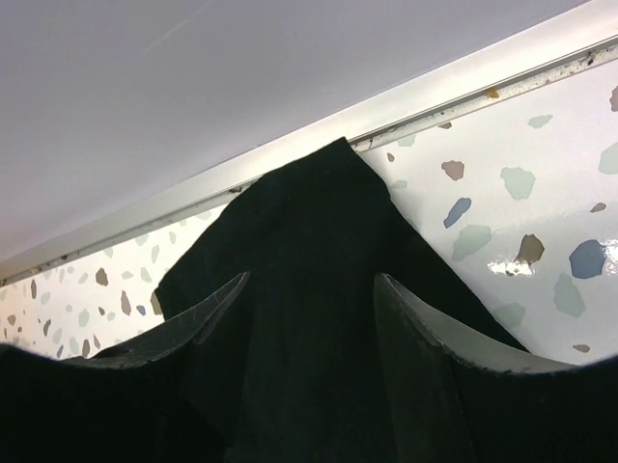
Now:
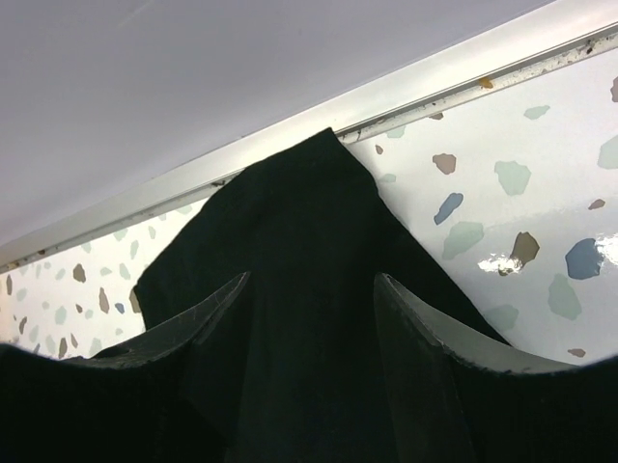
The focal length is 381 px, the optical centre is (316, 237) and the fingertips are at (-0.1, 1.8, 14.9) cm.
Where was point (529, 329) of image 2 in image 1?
[536, 326]
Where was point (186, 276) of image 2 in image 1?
[207, 279]
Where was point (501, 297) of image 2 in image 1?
[508, 296]
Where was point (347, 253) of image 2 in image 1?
[360, 256]
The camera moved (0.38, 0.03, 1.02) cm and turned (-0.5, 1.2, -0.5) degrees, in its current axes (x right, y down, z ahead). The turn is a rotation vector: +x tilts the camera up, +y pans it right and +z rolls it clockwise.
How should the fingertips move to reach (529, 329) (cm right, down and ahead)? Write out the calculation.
In image 1: (536, 326)
Lens distortion: small
Without the rotation = (536, 326) rotated by (0.5, -1.2, 0.5) degrees = (524, 323)
Parallax in y = 323 − 329 = -6 px, too small to triangulate
Estimated depth ≈ 14.9 cm
Right of the camera = (x − centre x) × depth ÷ focal length = (529 − 316) × 14.9 ÷ 381 = 8.3 cm
Down from the camera = (y − centre y) × depth ÷ focal length = (329 − 237) × 14.9 ÷ 381 = 3.6 cm
From the fingertips = (right, down, depth) − fingertips = (8.3, 3.6, 14.9) − (-0.1, 1.8, 14.9) = (8.4, 1.8, 0.0) cm
Would the fingertips close on that exact spot? no
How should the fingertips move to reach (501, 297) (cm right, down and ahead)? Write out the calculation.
In image 1: (508, 296)
Lens distortion: small
Without the rotation = (508, 296) rotated by (0.5, -1.2, 0.5) degrees = (497, 294)
Parallax in x = 497 − 501 = -4 px, too small to triangulate
Estimated depth ≈ 15.4 cm
Right of the camera = (x − centre x) × depth ÷ focal length = (501 − 316) × 15.4 ÷ 381 = 7.5 cm
Down from the camera = (y − centre y) × depth ÷ focal length = (297 − 237) × 15.4 ÷ 381 = 2.4 cm
From the fingertips = (right, down, depth) − fingertips = (7.5, 2.4, 15.4) − (-0.1, 1.8, 14.9) = (7.6, 0.6, 0.5) cm
Would the fingertips close on that exact spot? no
